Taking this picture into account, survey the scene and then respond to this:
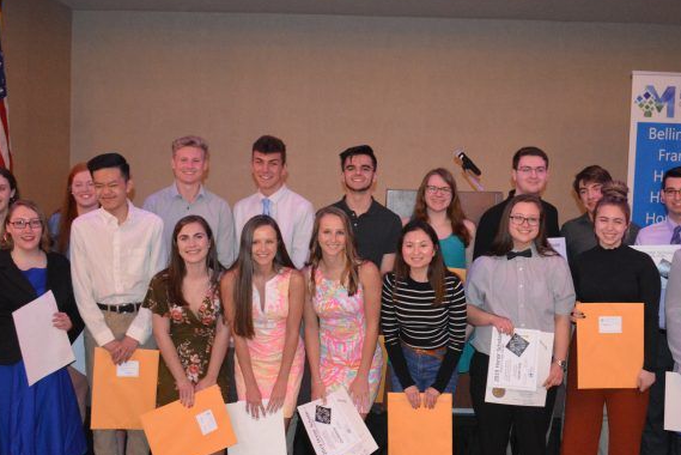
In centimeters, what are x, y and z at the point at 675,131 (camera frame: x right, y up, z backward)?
(273, 79, -645)

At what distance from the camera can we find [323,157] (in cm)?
886

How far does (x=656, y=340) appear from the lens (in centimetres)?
361

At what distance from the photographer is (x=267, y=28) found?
8.75 meters

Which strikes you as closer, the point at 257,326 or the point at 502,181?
the point at 257,326

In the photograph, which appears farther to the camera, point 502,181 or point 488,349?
point 502,181

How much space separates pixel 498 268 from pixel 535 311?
258mm

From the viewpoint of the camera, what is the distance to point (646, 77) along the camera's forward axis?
6.38 m

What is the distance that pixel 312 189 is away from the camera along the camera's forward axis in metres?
8.90

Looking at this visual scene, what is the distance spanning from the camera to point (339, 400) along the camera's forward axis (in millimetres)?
3702

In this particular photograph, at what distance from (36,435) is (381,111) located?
5854mm

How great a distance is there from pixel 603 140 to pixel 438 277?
19.5 ft

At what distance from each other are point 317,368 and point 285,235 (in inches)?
38.0

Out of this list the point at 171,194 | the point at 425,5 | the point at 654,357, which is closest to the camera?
the point at 654,357

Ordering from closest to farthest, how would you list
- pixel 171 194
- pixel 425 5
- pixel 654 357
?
pixel 654 357 < pixel 171 194 < pixel 425 5

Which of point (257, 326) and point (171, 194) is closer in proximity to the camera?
point (257, 326)

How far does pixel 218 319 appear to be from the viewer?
3.78 metres

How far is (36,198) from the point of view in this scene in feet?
25.9

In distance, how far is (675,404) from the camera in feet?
11.8

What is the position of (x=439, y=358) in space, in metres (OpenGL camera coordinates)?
(0.46, -0.61, -3.69)

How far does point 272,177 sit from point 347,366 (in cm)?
120

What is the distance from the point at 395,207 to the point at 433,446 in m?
4.24

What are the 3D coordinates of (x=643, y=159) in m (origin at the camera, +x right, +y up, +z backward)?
(2.47, 0.55, -6.44)
